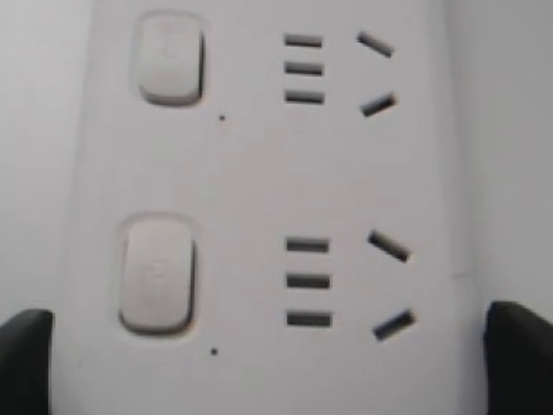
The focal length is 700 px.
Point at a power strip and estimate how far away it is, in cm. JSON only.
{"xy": [265, 172], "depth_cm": 11.9}
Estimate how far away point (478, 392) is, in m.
0.111
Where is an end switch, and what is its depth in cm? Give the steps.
Position in the image: (159, 272)
Opposite edges: (152, 333), (160, 218)
Apparent size = √((160 − 152)² + (333 − 218)²) = 115 px
True size ≈ 1.8 cm
Depth = focal length × true size / apparent size = 700 × 1.8 / 115 = 11.0 cm
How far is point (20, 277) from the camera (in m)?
0.137
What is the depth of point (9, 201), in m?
0.143
